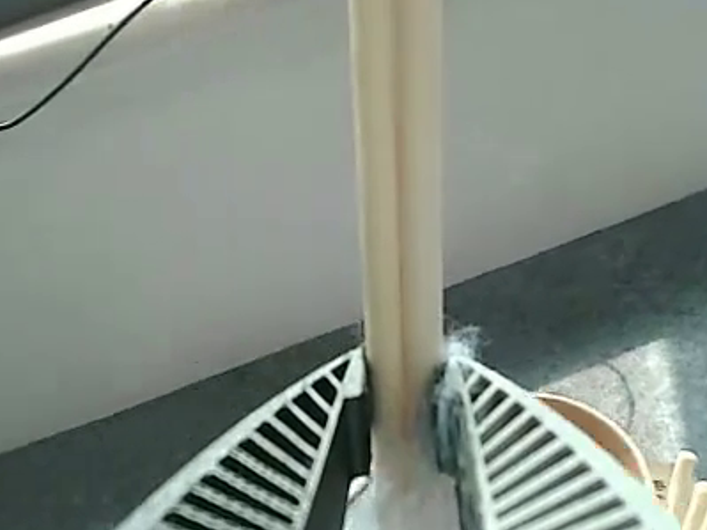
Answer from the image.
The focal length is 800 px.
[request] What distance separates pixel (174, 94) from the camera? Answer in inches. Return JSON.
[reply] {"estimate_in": 15.4}
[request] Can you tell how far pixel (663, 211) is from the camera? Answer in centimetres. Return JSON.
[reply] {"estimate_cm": 55.0}
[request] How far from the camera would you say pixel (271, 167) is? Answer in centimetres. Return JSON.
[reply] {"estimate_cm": 43.9}
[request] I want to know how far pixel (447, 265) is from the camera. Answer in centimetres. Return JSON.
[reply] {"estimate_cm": 53.4}
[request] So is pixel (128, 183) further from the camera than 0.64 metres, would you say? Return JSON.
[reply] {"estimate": false}
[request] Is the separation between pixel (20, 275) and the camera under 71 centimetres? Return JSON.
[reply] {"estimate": true}
